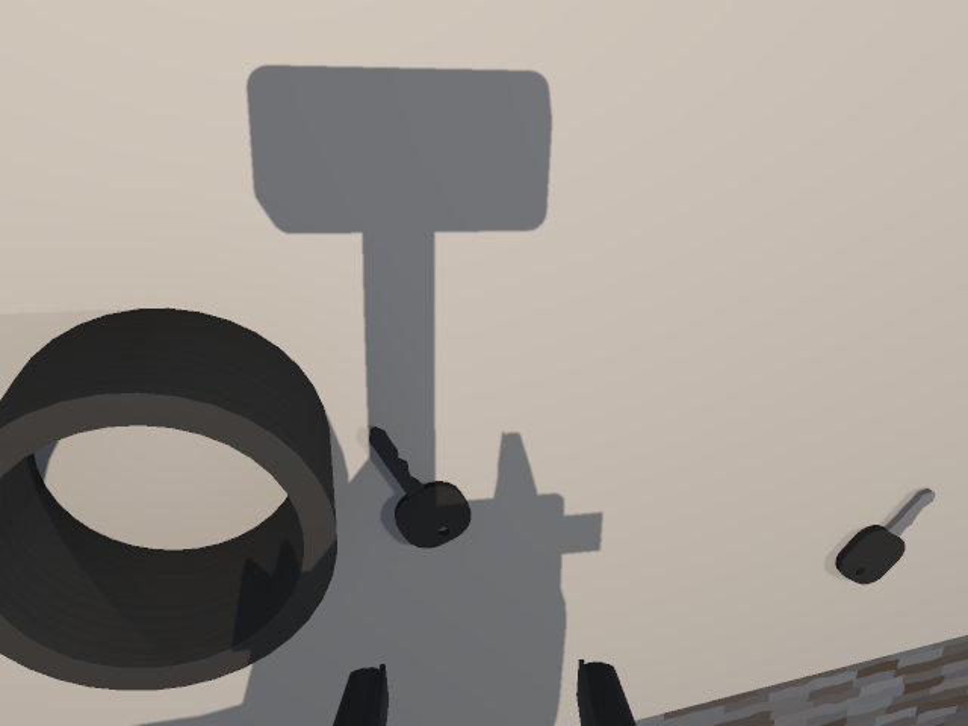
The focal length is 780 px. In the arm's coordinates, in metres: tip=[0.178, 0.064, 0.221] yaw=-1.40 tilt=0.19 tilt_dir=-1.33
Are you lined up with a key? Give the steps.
Key: at (422, 501)
Where the gripper would land: (390, 320)
Gap right in the image ≈ 0.006 m
Gap up in the image ≈ -0.066 m
Image right, in the arm's axes = (cos(yaw), sin(yaw)) = (cos(-1.40), sin(-1.40)) = (0.170, -0.985)
Image up, in the arm's axes = (-sin(yaw), cos(yaw)) = (0.985, 0.170)
Move = gap right × image right + gap up × image up = 0.006 × (0.170, -0.985) + (-0.066) × (0.985, 0.170) = (-0.064, -0.017) m
New position = tip + move = (0.178, 0.064) + (-0.064, -0.017) = (0.114, 0.047) m
Distance to move = √((-0.064)² + (-0.017)²) = 0.066 m
Lined up (within 0.02 m)? 0.066 ≥ 0.02, so no
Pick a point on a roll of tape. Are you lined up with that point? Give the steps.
Roll of tape: at (147, 595)
Where the gripper would land: (390, 320)
Gap right in the image ≈ -0.079 m
Gap up in the image ≈ -0.072 m
Image right, in the arm's axes = (cos(yaw), sin(yaw)) = (cos(-1.40), sin(-1.40)) = (0.170, -0.985)
Image up, in the arm's axes = (-sin(yaw), cos(yaw)) = (0.985, 0.170)
Move = gap right × image right + gap up × image up = -0.079 × (0.170, -0.985) + (-0.072) × (0.985, 0.170) = (-0.084, 0.066) m
New position = tip + move = (0.178, 0.064) + (-0.084, 0.066) = (0.094, 0.130) m
Distance to move = √((-0.084)² + 0.066²) = 0.107 m
Lined up (within 0.02 m)? 0.107 ≥ 0.02, so no
